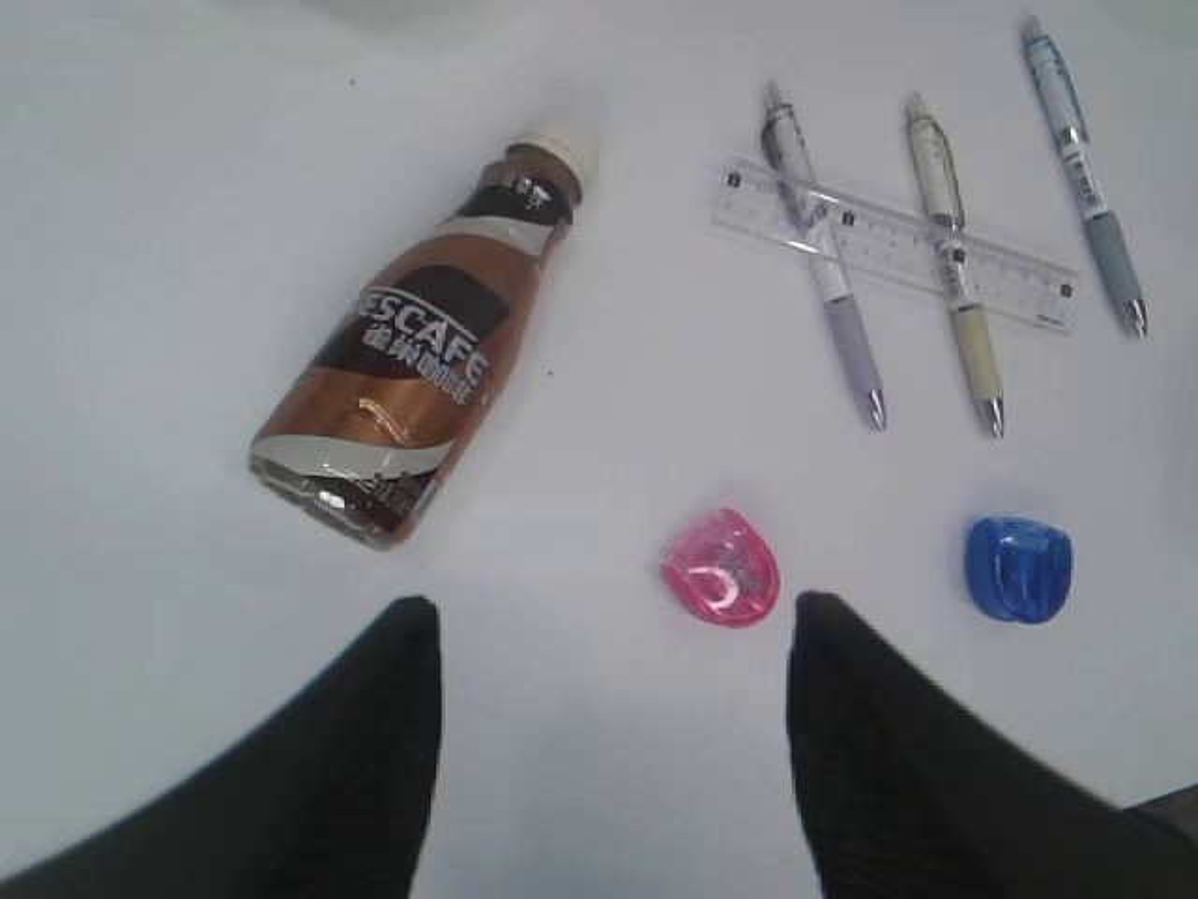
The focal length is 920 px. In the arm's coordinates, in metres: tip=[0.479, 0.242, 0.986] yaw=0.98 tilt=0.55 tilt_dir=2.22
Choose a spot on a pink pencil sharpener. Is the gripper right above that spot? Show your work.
Pink pencil sharpener: pixel (721, 570)
Where the gripper would land: (492, 592)
Error right in the image ≈ 0.082 m
Error up in the image ≈ 0.008 m
Image right, in the arm's axes = (cos(yaw), sin(yaw)) = (cos(0.98), sin(0.98)) = (0.557, 0.830)
Image up, in the arm's axes = (-sin(yaw), cos(yaw)) = (-0.830, 0.557)
Move = error right * image right + error up * image up = 0.082 * (0.557, 0.830) + 0.008 * (-0.830, 0.557) = (0.039, 0.073) m
Target = tip + move = (0.479, 0.242) + (0.039, 0.073) = (0.518, 0.315) m
Length of the move = sqrt(0.039^2 + 0.073^2) = 0.083 m
Lined up (within 0.02 m)? 0.083 >= 0.02, so no
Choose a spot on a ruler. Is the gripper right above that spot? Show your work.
Ruler: pixel (888, 238)
Where the gripper would land: (492, 592)
Error right in the image ≈ 0.158 m
Error up in the image ≈ 0.145 m
Image right, in the arm's axes = (cos(yaw), sin(yaw)) = (cos(0.98), sin(0.98)) = (0.557, 0.830)
Image up, in the arm's axes = (-sin(yaw), cos(yaw)) = (-0.830, 0.557)
Move = error right * image right + error up * image up = 0.158 * (0.557, 0.830) + 0.145 * (-0.830, 0.557) = (-0.032, 0.212) m
Target = tip + move = (0.479, 0.242) + (-0.032, 0.212) = (0.447, 0.454) m
Length of the move = sqrt((-0.032)^2 + 0.212^2) = 0.214 m
Lined up (within 0.02 m)? 0.214 >= 0.02, so no
